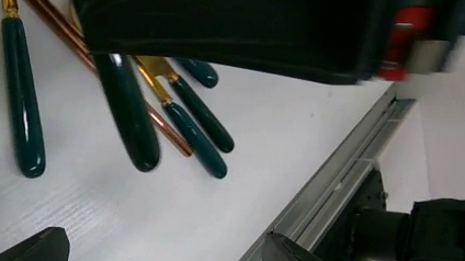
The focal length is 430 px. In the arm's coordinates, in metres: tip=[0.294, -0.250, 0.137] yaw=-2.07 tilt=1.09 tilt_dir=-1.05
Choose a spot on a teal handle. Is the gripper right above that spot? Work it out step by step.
Teal handle: pixel (29, 140)
Spot straight below the gripper: (9, 215)
Error right in the image ≈ 0.005 m
Error up in the image ≈ 0.040 m
Image right, in the arm's axes = (cos(yaw), sin(yaw)) = (cos(-2.07), sin(-2.07)) = (-0.479, -0.878)
Image up, in the arm's axes = (-sin(yaw), cos(yaw)) = (0.878, -0.479)
Move = error right · image right + error up · image up = 0.005 · (-0.479, -0.878) + 0.040 · (0.878, -0.479) = (0.033, -0.024) m
Target = tip + move = (0.294, -0.250) + (0.033, -0.024) = (0.327, -0.274) m
Distance to move = √(0.033² + (-0.024)²) = 0.041 m
Lined up (within 0.02 m)? 0.041 ≥ 0.02, so no
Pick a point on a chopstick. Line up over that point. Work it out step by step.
Chopstick: pixel (53, 18)
Spot straight below the gripper: (9, 215)
Error right in the image ≈ 0.022 m
Error up in the image ≈ 0.111 m
Image right, in the arm's axes = (cos(yaw), sin(yaw)) = (cos(-2.07), sin(-2.07)) = (-0.479, -0.878)
Image up, in the arm's axes = (-sin(yaw), cos(yaw)) = (0.878, -0.479)
Move = error right · image right + error up · image up = 0.022 · (-0.479, -0.878) + 0.111 · (0.878, -0.479) = (0.087, -0.072) m
Target = tip + move = (0.294, -0.250) + (0.087, -0.072) = (0.381, -0.322) m
Distance to move = √(0.087² + (-0.072)²) = 0.113 m
Already lined up (within 0.02 m)? 0.113 ≥ 0.02, so no
